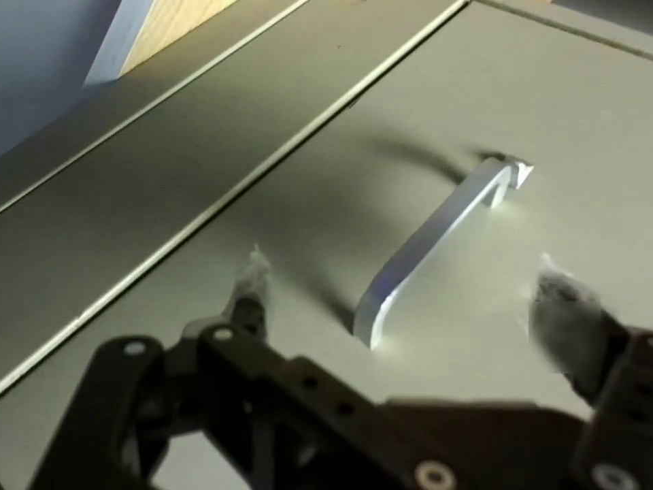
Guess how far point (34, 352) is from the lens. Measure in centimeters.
20.6 cm.
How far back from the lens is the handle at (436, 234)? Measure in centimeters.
18.6 cm.
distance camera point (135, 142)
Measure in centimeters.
27.4 cm.
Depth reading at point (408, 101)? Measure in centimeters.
27.5 cm.
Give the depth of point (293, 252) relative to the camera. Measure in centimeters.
22.6 cm.
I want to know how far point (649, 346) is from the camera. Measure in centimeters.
11.2 cm.
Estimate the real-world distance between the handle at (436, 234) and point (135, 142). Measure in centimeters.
18.0 cm.
